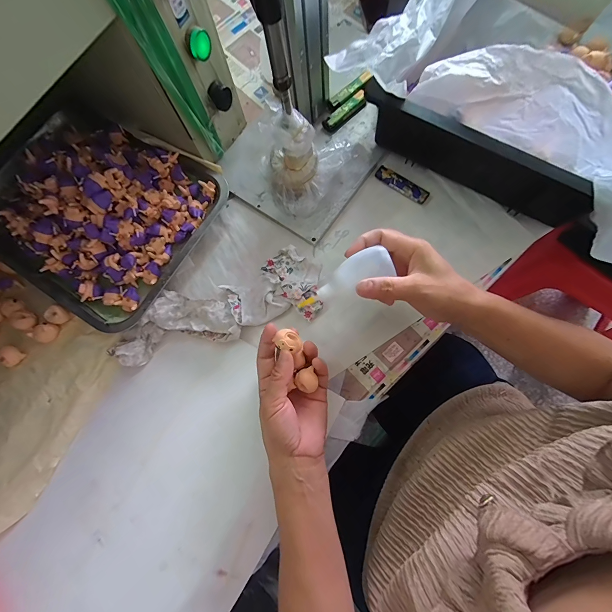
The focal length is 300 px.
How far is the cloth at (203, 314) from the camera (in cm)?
39.3
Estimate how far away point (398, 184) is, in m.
0.420
